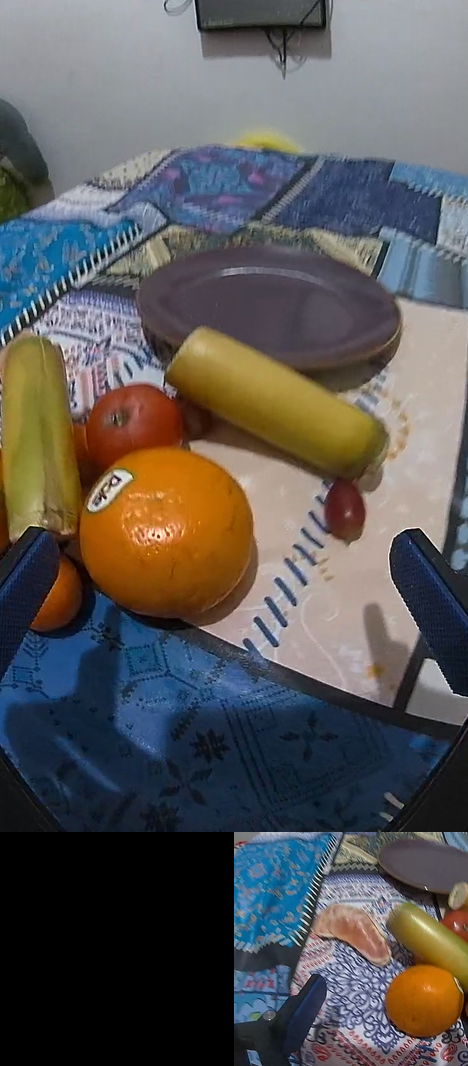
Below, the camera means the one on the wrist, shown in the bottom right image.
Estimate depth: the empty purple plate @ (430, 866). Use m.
0.283
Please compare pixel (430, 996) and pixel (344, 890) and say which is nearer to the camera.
pixel (430, 996)
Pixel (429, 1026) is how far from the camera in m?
0.130
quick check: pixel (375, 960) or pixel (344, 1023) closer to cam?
pixel (344, 1023)
